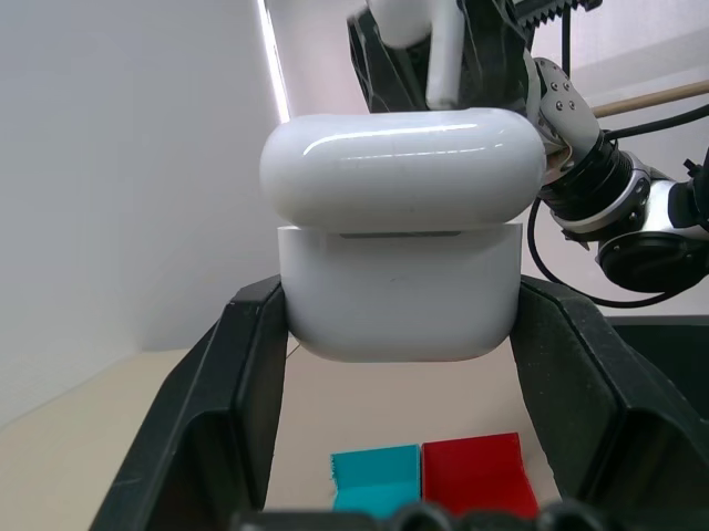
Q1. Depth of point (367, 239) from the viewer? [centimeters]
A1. Approx. 8.3 centimeters

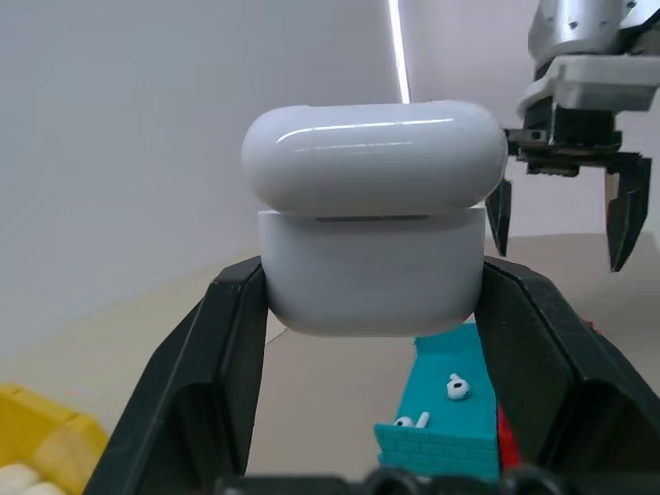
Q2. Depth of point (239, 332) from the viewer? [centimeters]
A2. Approx. 6.8 centimeters

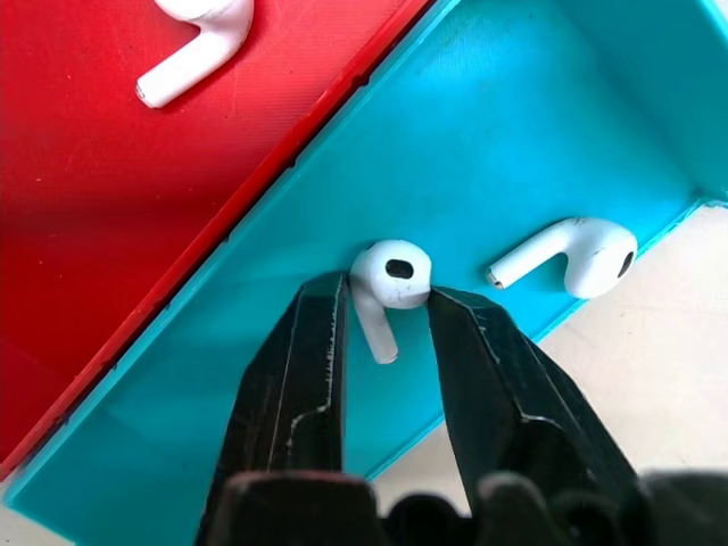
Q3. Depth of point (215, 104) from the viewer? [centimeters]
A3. Approx. 9.2 centimeters

